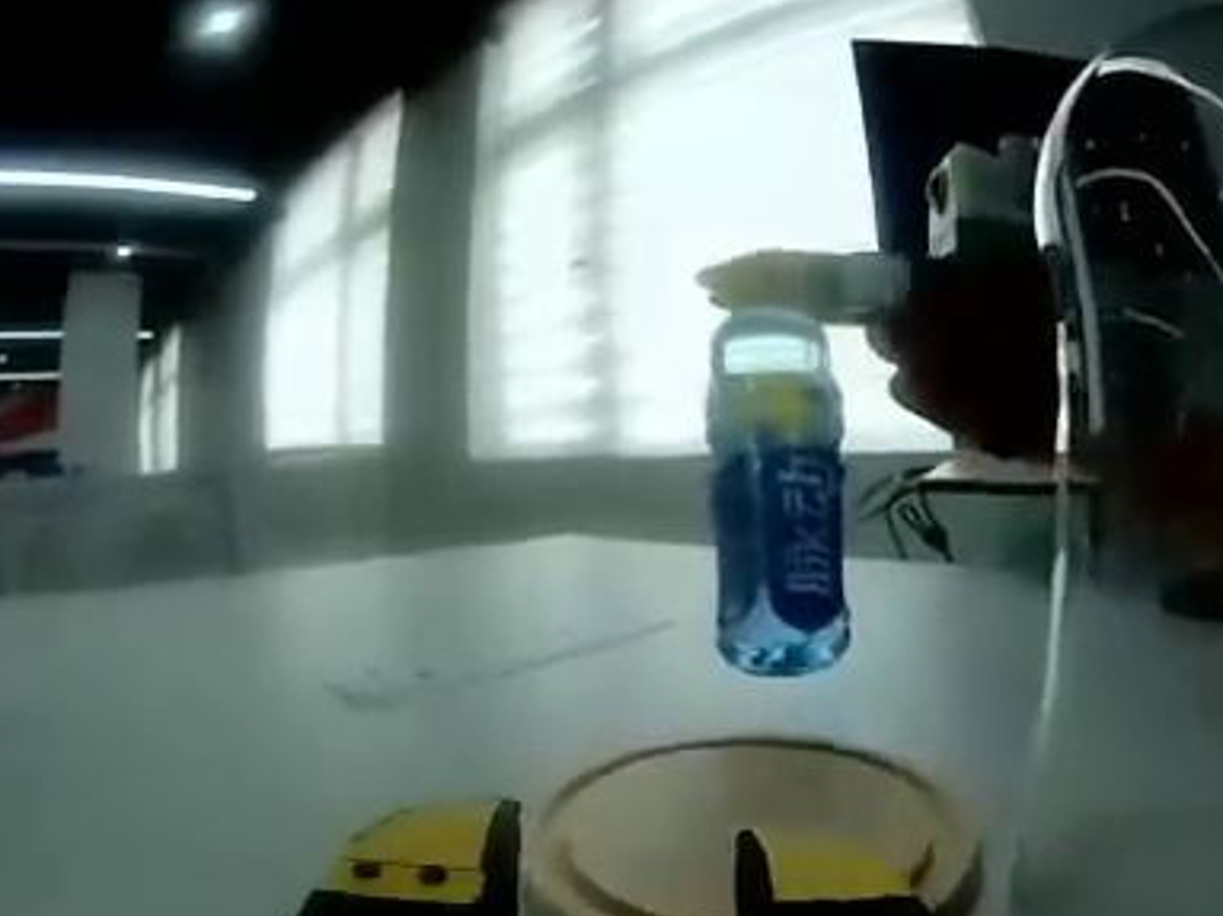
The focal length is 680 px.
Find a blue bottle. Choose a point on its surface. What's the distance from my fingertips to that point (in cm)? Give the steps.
Where the fingertips would meet: at (631, 779), depth ~ 12.4 cm
Blue bottle: at (774, 400), depth ~ 31.5 cm
Forward = object depth - fingertip depth = 31.5 - 12.4 = 19.1 cm
Right of the fingertips ~ 6.4 cm
Down from the fingertips ~ -10.7 cm
Total distance = sqrt(forward**2 + right**2 + down**2) = sqrt(19.1**2 + 6.4**2 + (-10.7)**2) = 22.8 cm
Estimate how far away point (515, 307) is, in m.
2.245
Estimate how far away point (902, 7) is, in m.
1.219
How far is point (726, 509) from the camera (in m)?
0.336
